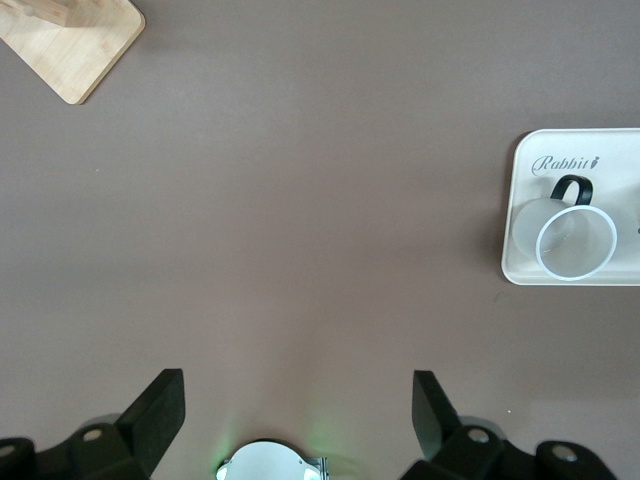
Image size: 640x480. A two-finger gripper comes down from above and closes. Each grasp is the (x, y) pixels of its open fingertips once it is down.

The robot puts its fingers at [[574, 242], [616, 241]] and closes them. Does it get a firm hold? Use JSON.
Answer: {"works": true}

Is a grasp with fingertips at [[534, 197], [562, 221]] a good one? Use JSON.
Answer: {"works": true}

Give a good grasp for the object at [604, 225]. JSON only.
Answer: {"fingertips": [[539, 192], [562, 224]]}

